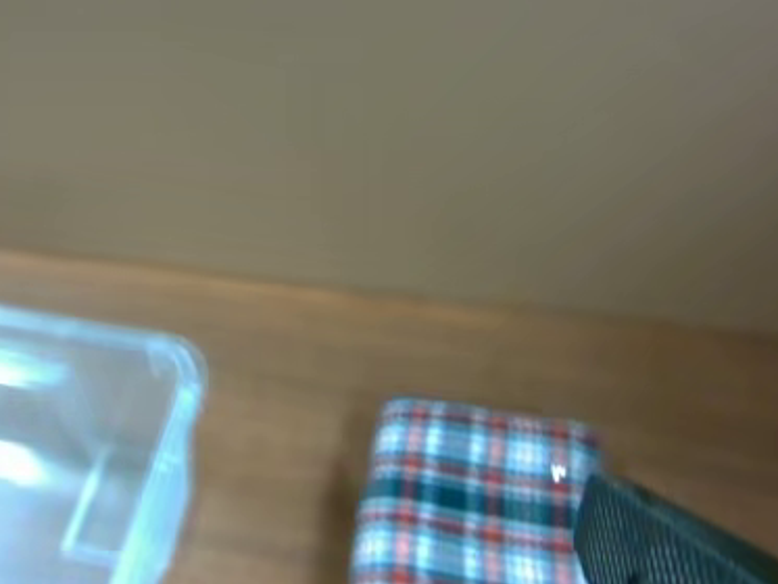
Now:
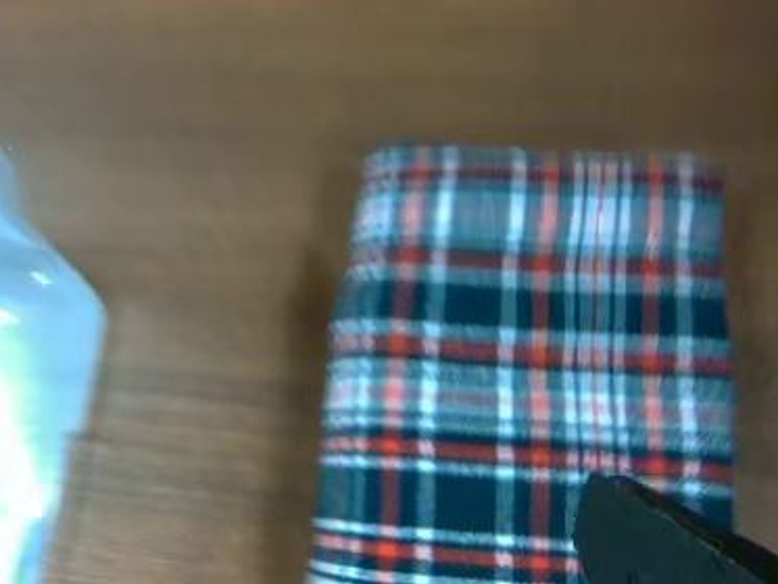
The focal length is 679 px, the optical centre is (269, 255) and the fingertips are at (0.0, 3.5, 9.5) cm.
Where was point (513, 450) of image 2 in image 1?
out of view
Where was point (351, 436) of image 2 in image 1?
[372, 577]
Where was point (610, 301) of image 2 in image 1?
[532, 504]
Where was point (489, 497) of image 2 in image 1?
out of view
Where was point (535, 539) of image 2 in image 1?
out of view
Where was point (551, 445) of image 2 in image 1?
out of view
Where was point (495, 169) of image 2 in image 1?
[463, 418]
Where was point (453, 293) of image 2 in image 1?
[438, 489]
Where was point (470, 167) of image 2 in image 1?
[449, 414]
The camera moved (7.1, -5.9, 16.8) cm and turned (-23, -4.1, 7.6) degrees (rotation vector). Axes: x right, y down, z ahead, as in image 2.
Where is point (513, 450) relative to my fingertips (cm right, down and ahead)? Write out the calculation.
Match in image 1: out of view, so can't triangulate
Depth by eye ~ 24.3 cm
Right of the camera = (x - centre x) * depth / focal length = (513 - 269) * 24.3 / 679 = 8.7 cm
Down from the camera = (y - centre y) * depth / focal length = (450 - 255) * 24.3 / 679 = 7.0 cm
From the fingertips = (right, down, depth) - fingertips = (8.7, 7.0, 24.3) - (0.0, 3.5, 9.5) = (8.7, 3.5, 14.8) cm
Between the fingers? no
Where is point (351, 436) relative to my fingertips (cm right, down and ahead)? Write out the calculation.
Match in image 1: (372, 577)
Lens distortion: small
Without the rotation = (372, 577) rotated by (23, 4.1, -7.6) degrees = (432, 268)
Disparity in y = 268 - 436 = -168 px
Pixels from centre = 268 - 255 = 13 px
Depth = (focal length * move down - pixels from centre * move ahead) / disparity = (679 * (-5.9) - 13 * 16.8) / (-168) = (-4006.1 - 218.4) / (-168) = -4224.5 / (-168) = 25.1 cm
Right of the camera = (x - centre x) * depth / focal length = (351 - 269) * 25.1 / 679 = 3.0 cm
Down from the camera = (y - centre y) * depth / focal length = (436 - 255) * 25.1 / 679 = 6.7 cm
From the fingertips = (right, down, depth) - fingertips = (3.0, 6.7, 25.1) - (0.0, 3.5, 9.5) = (3.0, 3.2, 15.6) cm
Between the fingers? no
